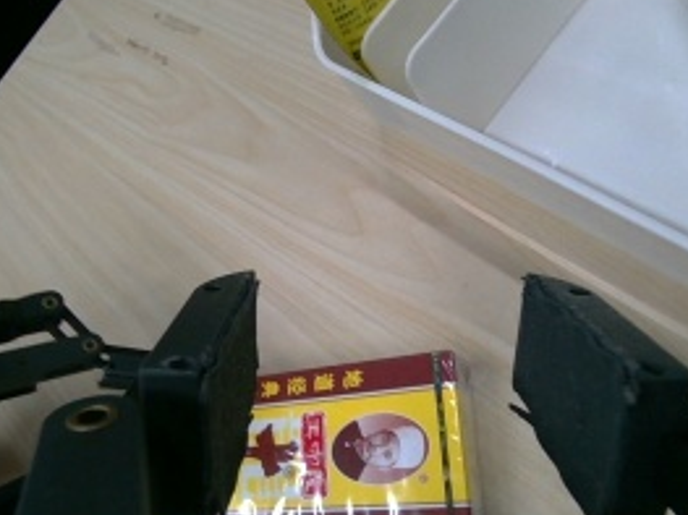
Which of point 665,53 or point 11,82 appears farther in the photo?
point 11,82

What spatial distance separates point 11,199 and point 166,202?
138 millimetres

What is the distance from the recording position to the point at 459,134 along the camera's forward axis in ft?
0.595

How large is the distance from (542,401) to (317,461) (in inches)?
4.64

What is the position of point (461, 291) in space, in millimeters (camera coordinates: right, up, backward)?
(44, -13, -216)

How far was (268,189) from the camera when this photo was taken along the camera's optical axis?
276mm

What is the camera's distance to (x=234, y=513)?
19.5 cm

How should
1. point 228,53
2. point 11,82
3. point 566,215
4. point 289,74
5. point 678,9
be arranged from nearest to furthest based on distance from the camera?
1. point 566,215
2. point 678,9
3. point 289,74
4. point 228,53
5. point 11,82

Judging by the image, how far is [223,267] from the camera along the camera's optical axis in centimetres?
27.0

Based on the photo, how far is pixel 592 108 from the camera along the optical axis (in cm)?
21.9

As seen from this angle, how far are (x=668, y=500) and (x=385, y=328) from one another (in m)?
0.155

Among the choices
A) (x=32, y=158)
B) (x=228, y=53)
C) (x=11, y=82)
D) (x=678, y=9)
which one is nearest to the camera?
(x=678, y=9)

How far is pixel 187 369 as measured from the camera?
0.222 feet

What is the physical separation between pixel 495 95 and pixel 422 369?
0.115 meters

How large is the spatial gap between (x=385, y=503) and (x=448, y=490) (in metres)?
0.021

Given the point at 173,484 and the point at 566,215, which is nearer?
the point at 173,484

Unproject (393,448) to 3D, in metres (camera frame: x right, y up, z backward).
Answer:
(0.016, -0.061, -0.181)

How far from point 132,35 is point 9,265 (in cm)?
16.9

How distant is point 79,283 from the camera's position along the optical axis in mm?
310

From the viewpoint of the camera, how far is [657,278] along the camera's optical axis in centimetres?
18.9

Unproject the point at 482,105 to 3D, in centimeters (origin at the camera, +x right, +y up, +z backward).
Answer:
(5.4, 5.9, -22.5)

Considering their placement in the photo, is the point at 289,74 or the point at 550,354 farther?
the point at 289,74

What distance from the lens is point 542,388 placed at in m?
0.090
